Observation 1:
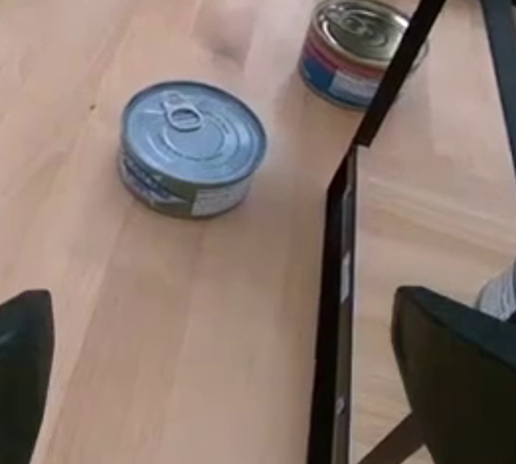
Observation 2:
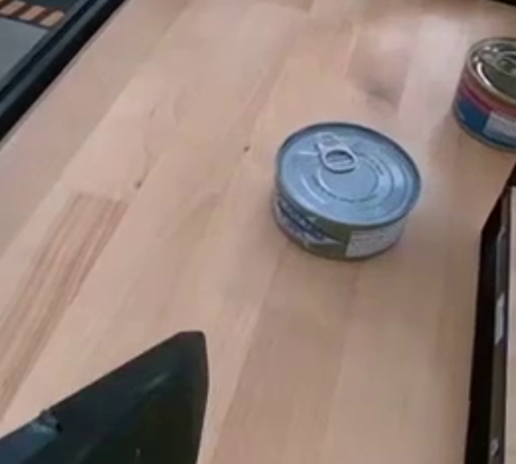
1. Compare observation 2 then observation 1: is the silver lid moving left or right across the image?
Left.
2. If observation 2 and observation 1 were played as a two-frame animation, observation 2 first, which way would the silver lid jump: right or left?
Left.
